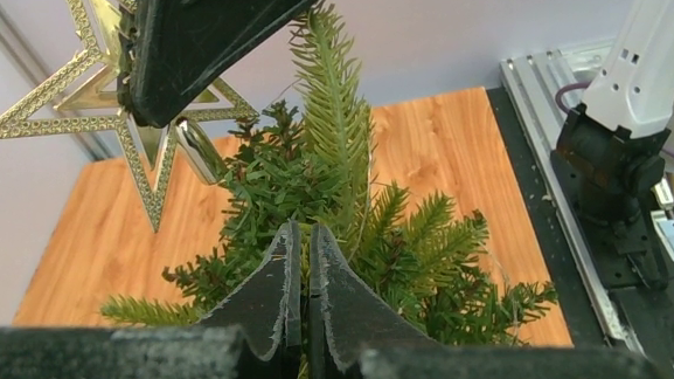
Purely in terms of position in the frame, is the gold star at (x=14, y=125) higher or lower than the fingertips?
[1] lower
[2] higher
2
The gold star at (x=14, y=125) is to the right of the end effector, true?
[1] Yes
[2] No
2
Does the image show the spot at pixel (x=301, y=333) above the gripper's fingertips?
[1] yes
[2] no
2
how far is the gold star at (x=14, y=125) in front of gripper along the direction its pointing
10 mm.
